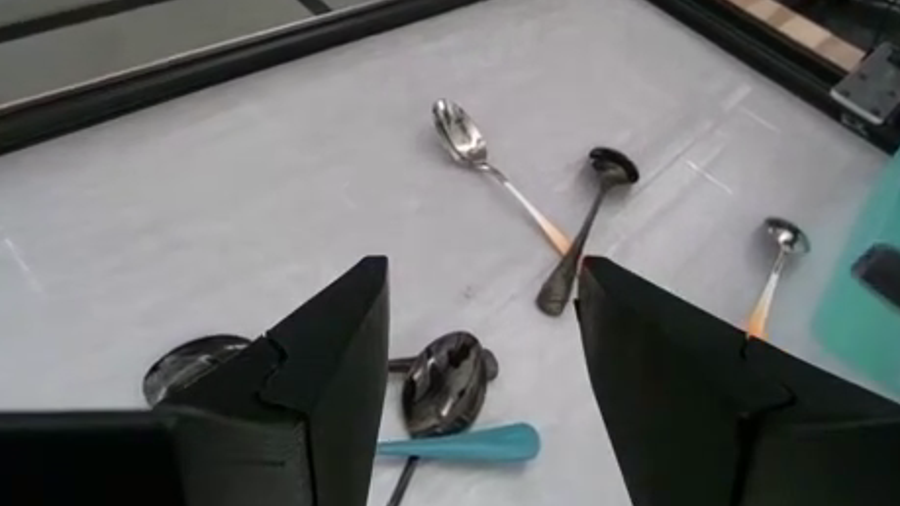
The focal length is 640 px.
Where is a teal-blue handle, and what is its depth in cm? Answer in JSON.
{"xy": [508, 444], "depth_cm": 29.7}
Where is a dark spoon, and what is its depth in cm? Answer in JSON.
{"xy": [612, 167], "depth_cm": 46.0}
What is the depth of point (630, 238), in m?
0.424
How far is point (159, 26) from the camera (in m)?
1.845
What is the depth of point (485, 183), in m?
0.430
